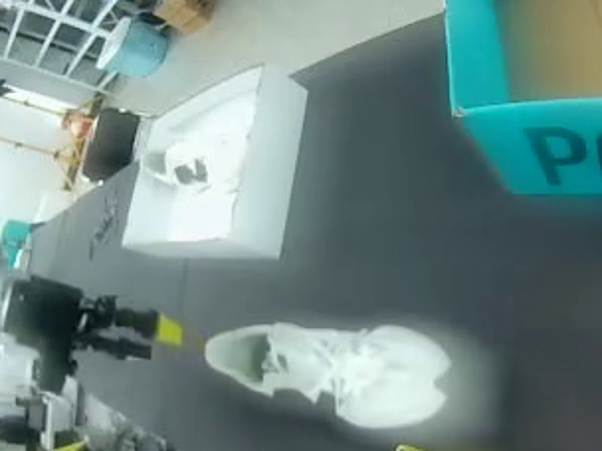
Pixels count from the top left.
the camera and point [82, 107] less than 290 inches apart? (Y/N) Y
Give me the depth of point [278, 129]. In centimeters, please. 62.7 centimeters
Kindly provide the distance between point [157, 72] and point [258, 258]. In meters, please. 3.452 meters
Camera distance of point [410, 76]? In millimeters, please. 539 millimeters
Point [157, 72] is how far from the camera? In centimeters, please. 351.5 centimeters
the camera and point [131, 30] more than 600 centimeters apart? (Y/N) N
